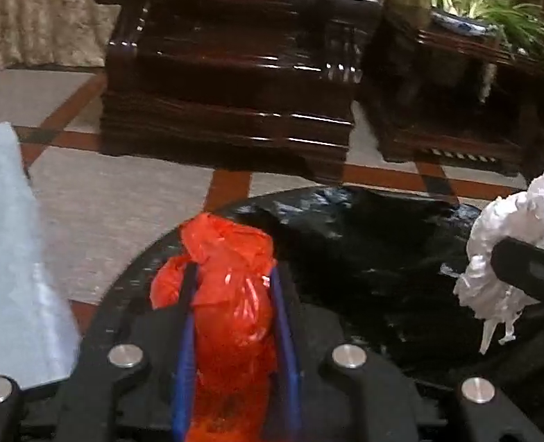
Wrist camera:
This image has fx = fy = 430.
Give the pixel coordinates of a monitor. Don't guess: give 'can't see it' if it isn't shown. can't see it
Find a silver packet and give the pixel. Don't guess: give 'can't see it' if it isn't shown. can't see it
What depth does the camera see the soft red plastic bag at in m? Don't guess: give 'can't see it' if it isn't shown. Around 0.10 m
